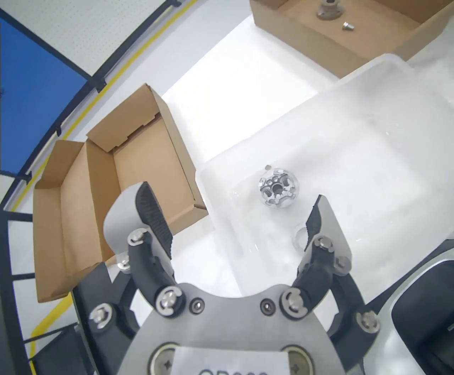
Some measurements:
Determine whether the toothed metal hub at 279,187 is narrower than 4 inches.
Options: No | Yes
Yes
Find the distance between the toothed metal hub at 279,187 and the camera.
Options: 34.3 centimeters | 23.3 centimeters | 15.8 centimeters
23.3 centimeters
